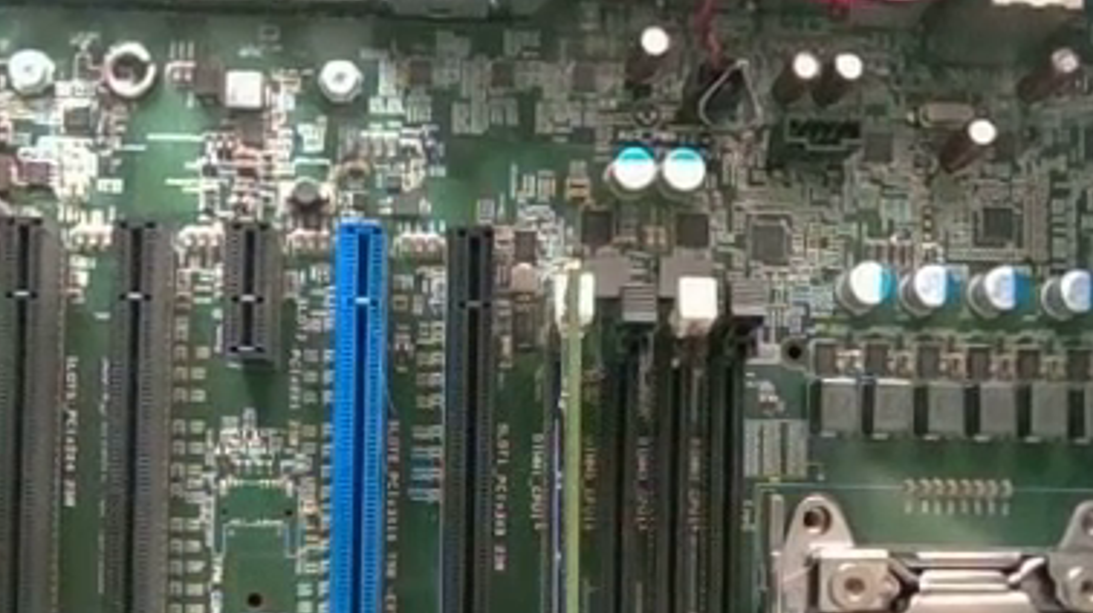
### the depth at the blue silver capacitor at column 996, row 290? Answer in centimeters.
21.5

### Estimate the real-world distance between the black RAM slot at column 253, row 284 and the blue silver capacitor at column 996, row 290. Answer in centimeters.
13.9

